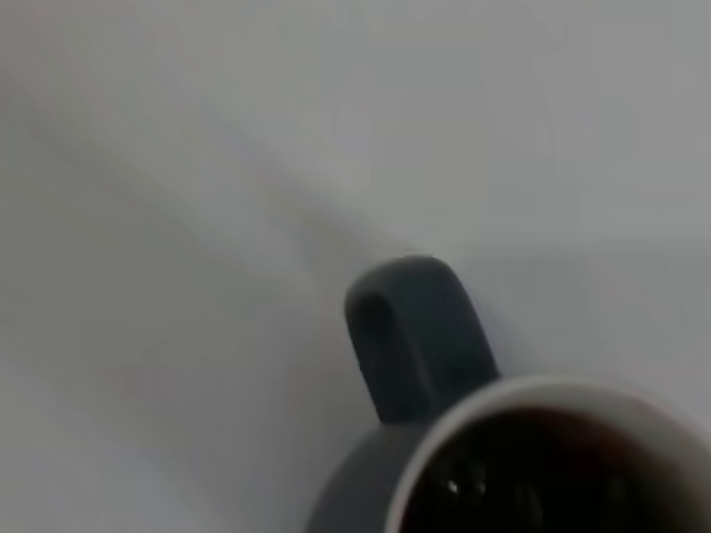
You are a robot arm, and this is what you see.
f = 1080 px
Camera distance of point (344, 374) in cm? Tell me briefly.
The camera sees point (344, 374) at a depth of 29.1 cm.
what depth is point (368, 40) at
Measure in cm. Tell me briefly.
The camera's distance to point (368, 40) comes out to 32.5 cm.
How far from the camera would you say point (299, 414) is in cm? Use a full sentence.
In this image, the depth of point (299, 414) is roughly 28.5 cm.
distance camera point (140, 505)
Measure in cm. Tell me briefly.
The camera sees point (140, 505) at a depth of 27.1 cm.
Report the depth value at point (608, 326). Measure in cm. Tell me briefly.
The distance from the camera to point (608, 326) is 31.0 cm.
how far is point (140, 505) from point (299, 414) in real life
Measure in cm. Tell me briefly.
The distance separating point (299, 414) and point (140, 505) is roughly 4.5 cm.
Length of the straight line joining point (344, 374) and point (368, 40) in cm? Tell me briefly.
The Euclidean distance from point (344, 374) to point (368, 40) measures 10.3 cm.
